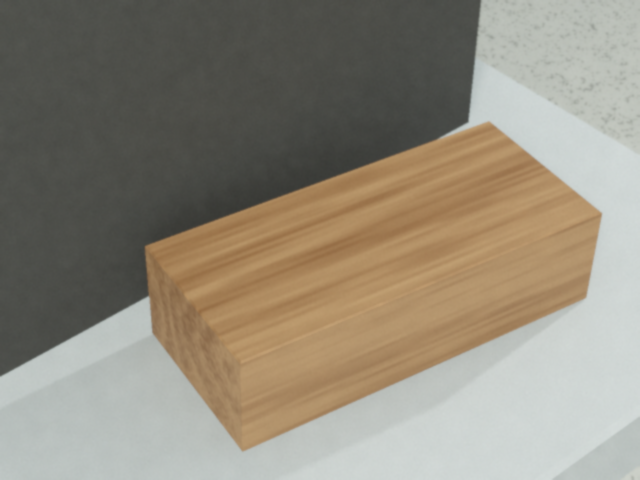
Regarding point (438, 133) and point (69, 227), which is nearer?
point (69, 227)

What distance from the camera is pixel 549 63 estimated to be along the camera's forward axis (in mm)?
2028

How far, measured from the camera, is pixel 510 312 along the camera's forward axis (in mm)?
413

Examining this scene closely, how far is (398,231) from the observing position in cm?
40.1

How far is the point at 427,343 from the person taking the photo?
399 mm

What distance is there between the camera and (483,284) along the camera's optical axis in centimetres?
39.7

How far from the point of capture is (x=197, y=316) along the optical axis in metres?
0.38

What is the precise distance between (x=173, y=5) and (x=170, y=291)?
7.9 cm

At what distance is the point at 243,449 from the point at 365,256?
64 millimetres

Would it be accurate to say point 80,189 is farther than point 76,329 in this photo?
No

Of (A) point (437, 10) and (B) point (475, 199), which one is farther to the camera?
(A) point (437, 10)

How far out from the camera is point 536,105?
514 mm

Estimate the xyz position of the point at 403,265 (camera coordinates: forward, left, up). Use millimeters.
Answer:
(389, -23, -7)

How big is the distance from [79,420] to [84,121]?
8.4cm

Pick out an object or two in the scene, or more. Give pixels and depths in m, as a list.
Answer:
- block [367, 279]: 0.384 m

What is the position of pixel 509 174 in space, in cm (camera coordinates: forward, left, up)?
(42.3, -5.8, 2.0)

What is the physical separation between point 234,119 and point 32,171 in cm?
7.1

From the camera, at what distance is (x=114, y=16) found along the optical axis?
363 millimetres
